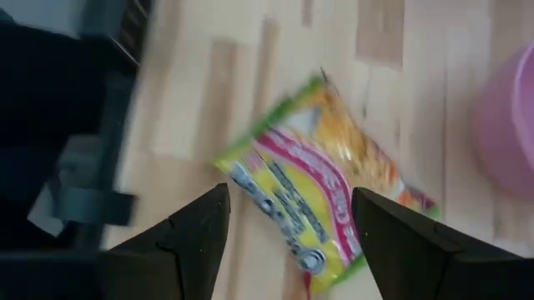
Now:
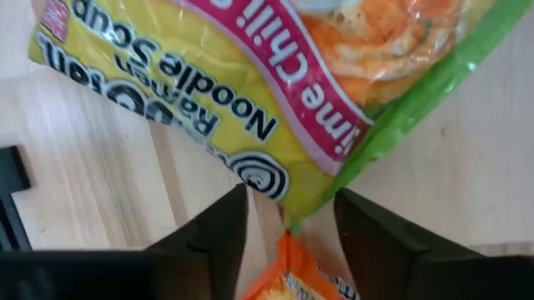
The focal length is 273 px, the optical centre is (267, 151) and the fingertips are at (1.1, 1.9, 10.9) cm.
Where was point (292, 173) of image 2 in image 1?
[329, 263]
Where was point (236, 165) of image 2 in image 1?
[305, 252]
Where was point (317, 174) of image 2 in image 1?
[339, 267]
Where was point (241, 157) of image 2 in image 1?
[310, 249]
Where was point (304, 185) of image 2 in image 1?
[332, 271]
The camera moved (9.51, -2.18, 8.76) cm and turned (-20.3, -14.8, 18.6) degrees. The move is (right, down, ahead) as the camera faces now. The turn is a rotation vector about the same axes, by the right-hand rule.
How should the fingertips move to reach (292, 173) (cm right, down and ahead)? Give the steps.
Same point in image 1: (329, 263)
Lens distortion: small
Corrected for the turn = (329, 263) rotated by (20.3, 14.8, -18.6) degrees = (421, 130)
Disparity in x = 421 - 292 = 129 px
Pixels from centre = 421 - 267 = 154 px
Depth = (focal length * move right - pixels from centre * move ahead) / disparity = (273 * 9.51 - 154 * 8.76) / 129 = (2596.23 - 1349.04) / 129 = 1247.19 / 129 = 9.7 cm
Right of the camera = (x - centre x) * depth / focal length = (292 - 267) * 9.7 / 273 = 0.9 cm
Down from the camera = (y - centre y) * depth / focal length = (173 - 151) * 9.7 / 273 = 0.8 cm
Offset = (right, down, depth) - fingertips = (0.9, 0.8, 9.7) - (1.1, 1.9, 10.9) = (-0.2, -1.1, -1.2) cm
Would closing now pinch that exact spot? maybe
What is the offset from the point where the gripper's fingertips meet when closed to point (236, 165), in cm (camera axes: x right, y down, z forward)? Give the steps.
Same point in image 1: (305, 252)
Lens distortion: small
Corrected for the turn = (305, 252) rotated by (20.3, 14.8, -18.6) degrees = (393, 127)
Disparity in x = 393 - 236 = 157 px
Pixels from centre = 393 - 267 = 126 px
Depth = (focal length * move right - pixels from centre * move ahead) / disparity = (273 * 9.51 - 126 * 8.76) / 157 = (2596.23 - 1103.76) / 157 = 1492.47 / 157 = 9.5 cm
Right of the camera = (x - centre x) * depth / focal length = (236 - 267) * 9.5 / 273 = -1.1 cm
Down from the camera = (y - centre y) * depth / focal length = (165 - 151) * 9.5 / 273 = 0.5 cm
Offset = (right, down, depth) - fingertips = (-1.1, 0.5, 9.5) - (1.1, 1.9, 10.9) = (-2.2, -1.4, -1.4) cm
Would closing now pinch that exact spot? maybe
